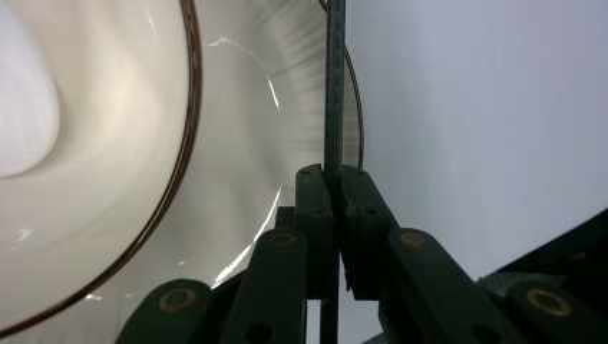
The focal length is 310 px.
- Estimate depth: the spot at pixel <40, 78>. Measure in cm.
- Roughly 8.8 cm from the viewpoint.
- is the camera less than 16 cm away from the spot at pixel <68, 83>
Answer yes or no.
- yes
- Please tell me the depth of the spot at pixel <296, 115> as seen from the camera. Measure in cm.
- That's 12.7 cm.
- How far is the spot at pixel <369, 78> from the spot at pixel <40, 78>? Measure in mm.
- ~121 mm
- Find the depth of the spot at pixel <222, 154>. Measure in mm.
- The camera is 129 mm from the spot at pixel <222, 154>.
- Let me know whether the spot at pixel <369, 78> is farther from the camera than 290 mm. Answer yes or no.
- no
